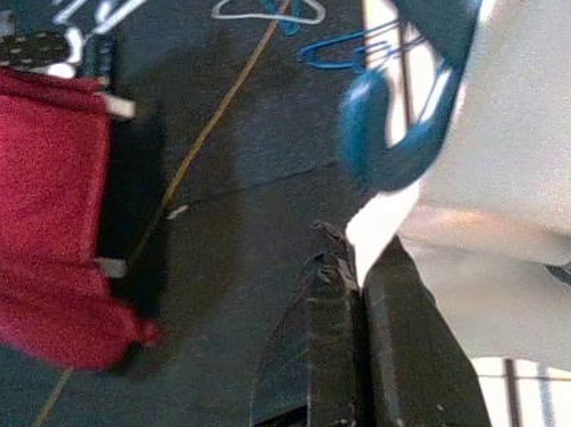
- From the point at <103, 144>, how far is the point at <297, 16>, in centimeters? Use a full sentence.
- The estimated distance from the point at <297, 16> to the point at <103, 144> is 50.5 cm.
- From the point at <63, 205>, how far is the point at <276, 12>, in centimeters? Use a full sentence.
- The estimated distance from the point at <276, 12> to the point at <63, 205> is 61.2 cm.
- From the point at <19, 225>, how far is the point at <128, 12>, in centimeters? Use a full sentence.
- The estimated distance from the point at <128, 12> to the point at <19, 225> is 80.4 cm.
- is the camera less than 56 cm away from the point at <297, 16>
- no
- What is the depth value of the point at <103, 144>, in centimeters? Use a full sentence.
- The camera sees the point at <103, 144> at a depth of 117.7 cm.
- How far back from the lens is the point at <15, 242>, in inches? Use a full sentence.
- The point at <15, 242> is at a depth of 42.0 in.
